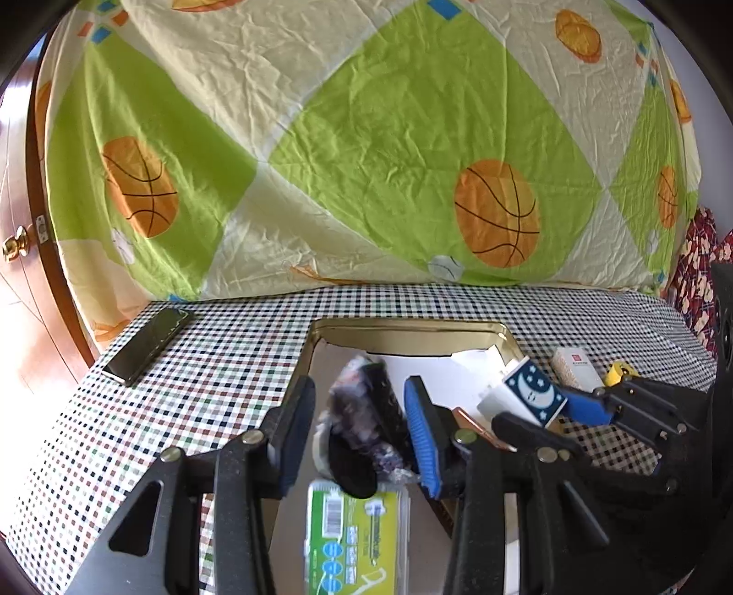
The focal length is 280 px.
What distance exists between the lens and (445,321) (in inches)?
10.62

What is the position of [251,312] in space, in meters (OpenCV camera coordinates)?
(-0.149, -0.001, 0.371)

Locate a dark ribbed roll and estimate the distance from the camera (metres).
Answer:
(367,421), 0.096 metres

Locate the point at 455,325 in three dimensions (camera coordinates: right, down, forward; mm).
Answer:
(96, 12, 266)

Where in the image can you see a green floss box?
[356, 536]

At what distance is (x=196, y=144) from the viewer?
0.268 meters

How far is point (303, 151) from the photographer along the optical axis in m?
0.288

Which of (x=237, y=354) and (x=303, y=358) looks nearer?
(x=303, y=358)

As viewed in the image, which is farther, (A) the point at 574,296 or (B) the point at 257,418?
(A) the point at 574,296

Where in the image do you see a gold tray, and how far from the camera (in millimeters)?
(412, 325), 271 millimeters

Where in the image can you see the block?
(531, 388)

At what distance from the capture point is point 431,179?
311 mm

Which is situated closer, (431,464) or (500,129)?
(431,464)

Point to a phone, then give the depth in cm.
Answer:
(146, 344), 29.4 cm

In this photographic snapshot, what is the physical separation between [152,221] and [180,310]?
13.9 centimetres

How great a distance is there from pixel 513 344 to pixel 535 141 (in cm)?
29.1

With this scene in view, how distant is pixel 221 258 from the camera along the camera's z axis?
356 millimetres

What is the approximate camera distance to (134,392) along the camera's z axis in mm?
231

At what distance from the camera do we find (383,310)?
0.373 metres

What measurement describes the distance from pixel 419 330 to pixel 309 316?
0.155 metres

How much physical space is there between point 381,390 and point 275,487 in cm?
5.2

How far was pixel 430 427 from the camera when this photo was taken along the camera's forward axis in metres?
0.082
